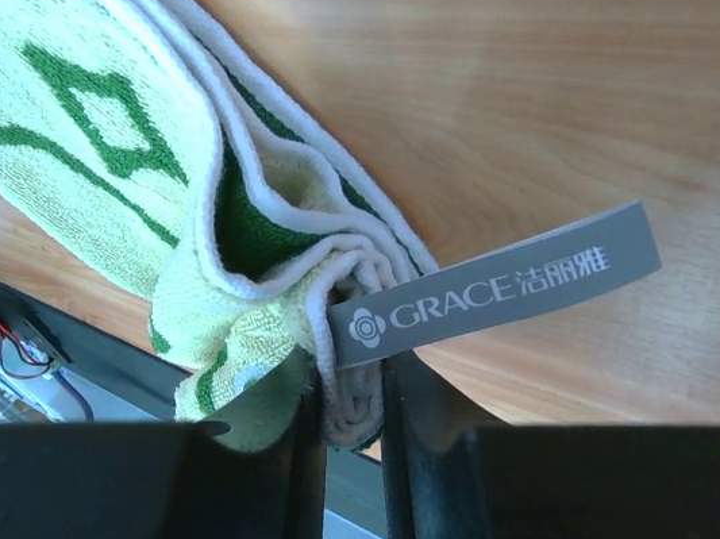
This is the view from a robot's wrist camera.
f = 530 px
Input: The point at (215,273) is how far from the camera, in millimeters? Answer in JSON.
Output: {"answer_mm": 118}
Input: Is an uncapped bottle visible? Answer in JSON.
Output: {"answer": false}
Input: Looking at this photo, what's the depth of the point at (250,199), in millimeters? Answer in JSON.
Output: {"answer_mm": 110}
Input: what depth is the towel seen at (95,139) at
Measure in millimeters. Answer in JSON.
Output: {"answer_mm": 138}
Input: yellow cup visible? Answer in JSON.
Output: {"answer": false}
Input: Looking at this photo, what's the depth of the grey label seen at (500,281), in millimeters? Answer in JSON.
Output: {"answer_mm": 91}
